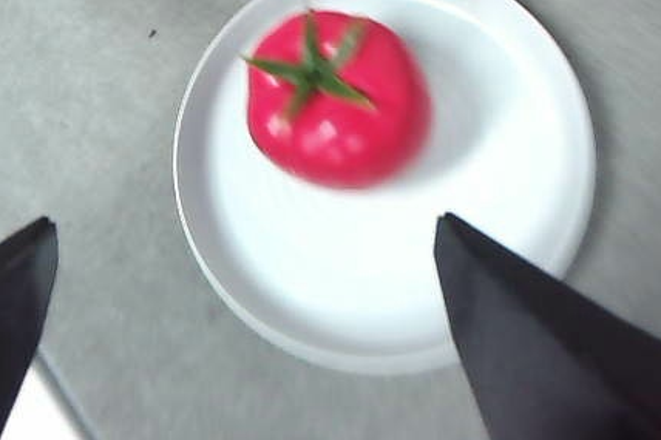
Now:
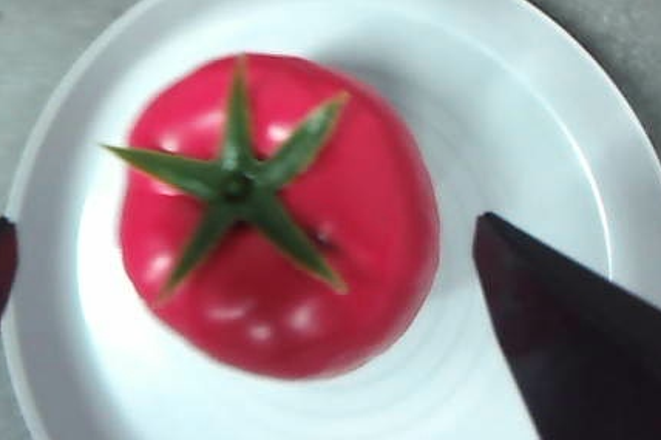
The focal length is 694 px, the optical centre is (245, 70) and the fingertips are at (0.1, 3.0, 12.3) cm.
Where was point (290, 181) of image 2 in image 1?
[342, 67]
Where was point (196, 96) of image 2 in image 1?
[287, 33]
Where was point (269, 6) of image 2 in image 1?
[324, 2]
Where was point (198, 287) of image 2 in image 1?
[296, 130]
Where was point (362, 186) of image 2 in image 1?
[382, 66]
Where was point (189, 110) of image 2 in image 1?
[284, 40]
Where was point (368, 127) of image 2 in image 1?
[384, 39]
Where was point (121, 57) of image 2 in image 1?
[235, 41]
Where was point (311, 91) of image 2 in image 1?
[349, 22]
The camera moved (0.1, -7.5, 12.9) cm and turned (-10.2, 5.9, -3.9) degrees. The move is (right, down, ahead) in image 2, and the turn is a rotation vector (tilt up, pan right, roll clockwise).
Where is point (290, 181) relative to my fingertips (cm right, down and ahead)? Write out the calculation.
Same point in image 1: (342, 67)
Lens distortion: small
Corrected for the turn = (342, 67) rotated by (10.2, -5.9, 3.9) degrees = (275, -53)
Parallax in y = -53 - 181 = -234 px
Pixels from centre = -53 - 70 = -123 px
Depth = (focal length * move down - pixels from centre * move ahead) / parallax = (694 * (-7.5) - (-123) * 12.9) / (-234) = (-5205 - (-1586.7)) / (-234) = -3618.3 / (-234) = 15.5 cm
Right of the camera = (x - centre x) * depth / focal length = (290 - 245) * 15.5 / 694 = 1.0 cm
Down from the camera = (y - centre y) * depth / focal length = (181 - 70) * 15.5 / 694 = 2.5 cm
From the fingertips = (right, down, depth) - fingertips = (1.0, 2.5, 15.5) - (0.1, 3.0, 12.3) = (0.9, -0.5, 3.2) cm
Between the fingers? no
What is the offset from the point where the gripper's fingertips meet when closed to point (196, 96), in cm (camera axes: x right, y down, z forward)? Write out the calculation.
Same point in image 1: (287, 33)
Lens distortion: small
Corrected for the turn = (287, 33) rotated by (10.2, -5.9, 3.9) degrees = (222, -93)
Parallax in y = -93 - 96 = -189 px
Pixels from centre = -93 - 70 = -163 px
Depth = (focal length * move down - pixels from centre * move ahead) / parallax = (694 * (-7.5) - (-163) * 12.9) / (-189) = (-5205 - (-2102.7)) / (-189) = -3102.3 / (-189) = 16.4 cm
Right of the camera = (x - centre x) * depth / focal length = (196 - 245) * 16.4 / 694 = -1.2 cm
Down from the camera = (y - centre y) * depth / focal length = (96 - 70) * 16.4 / 694 = 0.6 cm
From the fingertips = (right, down, depth) - fingertips = (-1.2, 0.6, 16.4) - (0.1, 3.0, 12.3) = (-1.3, -2.4, 4.1) cm
Between the fingers? no
